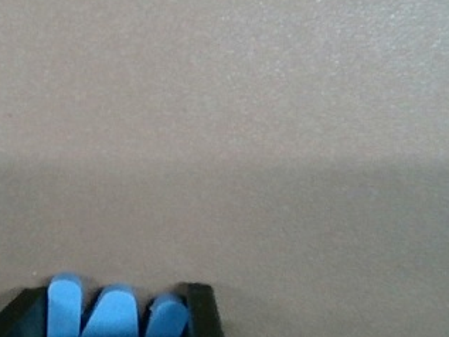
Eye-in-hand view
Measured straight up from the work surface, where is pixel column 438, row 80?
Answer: 0 mm
